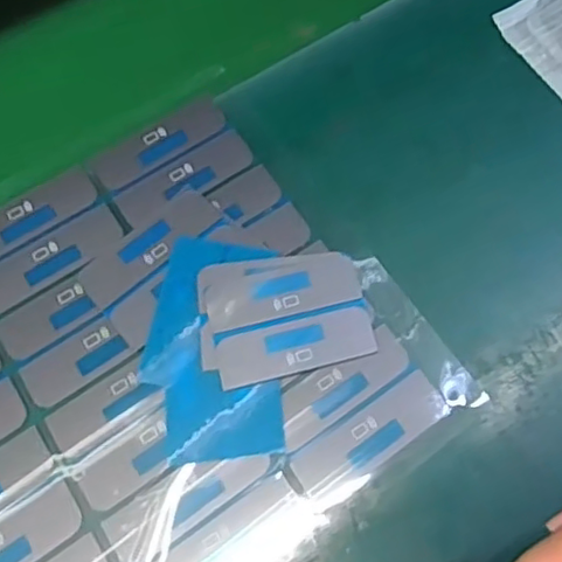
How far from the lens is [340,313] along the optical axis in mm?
314

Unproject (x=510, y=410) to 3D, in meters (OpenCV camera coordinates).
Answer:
(0.102, 0.057, 0.292)

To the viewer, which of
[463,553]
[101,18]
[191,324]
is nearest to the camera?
[463,553]

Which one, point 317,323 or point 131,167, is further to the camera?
point 131,167

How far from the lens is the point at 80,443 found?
30.8cm

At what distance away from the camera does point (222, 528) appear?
0.290 meters

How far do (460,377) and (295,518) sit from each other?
9.3cm

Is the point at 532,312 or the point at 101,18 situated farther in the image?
the point at 101,18

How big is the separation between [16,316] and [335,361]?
5.89 inches

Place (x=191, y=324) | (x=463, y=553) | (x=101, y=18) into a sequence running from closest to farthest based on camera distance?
(x=463, y=553) → (x=191, y=324) → (x=101, y=18)

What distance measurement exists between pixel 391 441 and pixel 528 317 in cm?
8.8

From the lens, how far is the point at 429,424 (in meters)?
0.295

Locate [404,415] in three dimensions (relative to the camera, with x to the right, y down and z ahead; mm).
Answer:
(56, 59, 298)

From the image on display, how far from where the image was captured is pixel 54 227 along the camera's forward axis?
13.63 inches

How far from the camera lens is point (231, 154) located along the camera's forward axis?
35.2 centimetres

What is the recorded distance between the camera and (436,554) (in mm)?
284

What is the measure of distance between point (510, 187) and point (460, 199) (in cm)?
2.7

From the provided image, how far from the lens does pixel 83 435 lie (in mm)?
309

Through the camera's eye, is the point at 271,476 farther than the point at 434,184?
No

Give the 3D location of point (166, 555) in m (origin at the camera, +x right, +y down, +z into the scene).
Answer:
(-0.044, 0.110, 0.287)

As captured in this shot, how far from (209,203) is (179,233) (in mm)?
21

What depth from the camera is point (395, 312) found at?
315 mm

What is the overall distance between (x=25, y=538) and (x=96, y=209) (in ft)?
0.489
